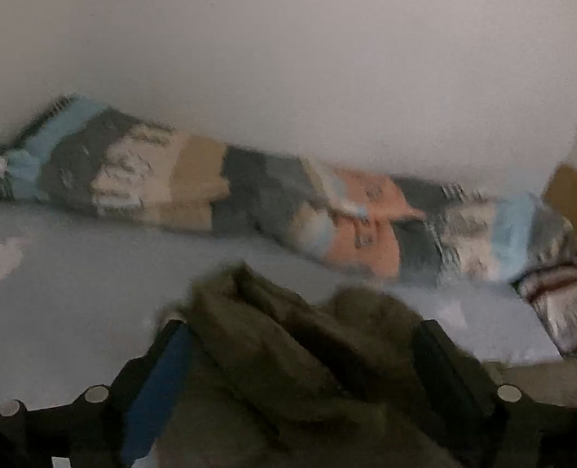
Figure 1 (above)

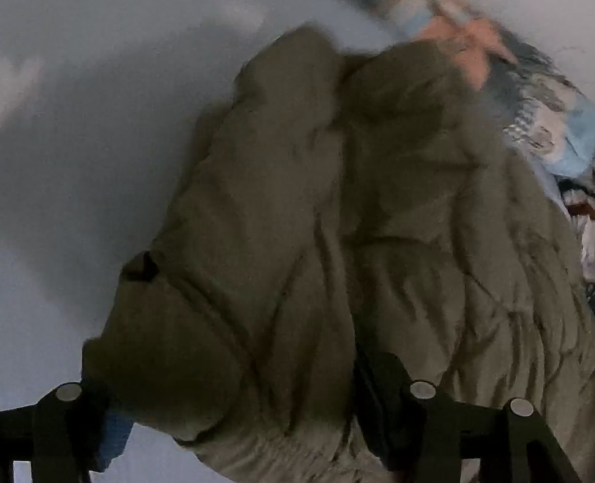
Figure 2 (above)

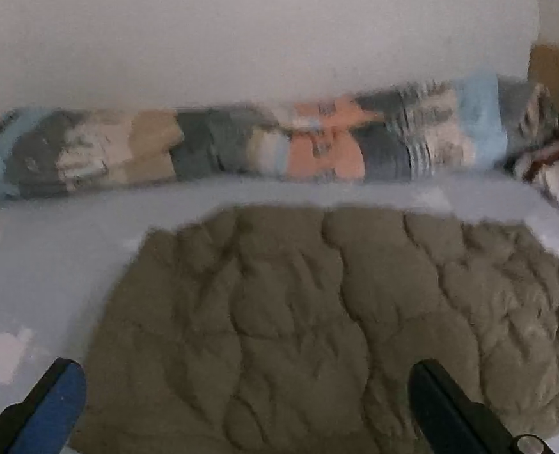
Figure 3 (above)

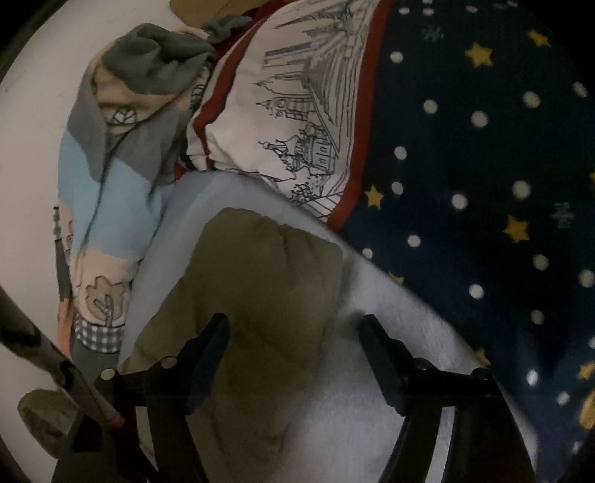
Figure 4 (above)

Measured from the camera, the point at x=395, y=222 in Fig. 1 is 833 millimeters away.
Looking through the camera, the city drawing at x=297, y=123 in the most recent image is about 165 millimeters away.
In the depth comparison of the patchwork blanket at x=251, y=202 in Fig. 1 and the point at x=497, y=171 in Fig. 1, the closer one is the patchwork blanket at x=251, y=202 in Fig. 1.
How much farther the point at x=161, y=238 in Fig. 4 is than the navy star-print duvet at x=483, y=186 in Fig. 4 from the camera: 246 millimeters.
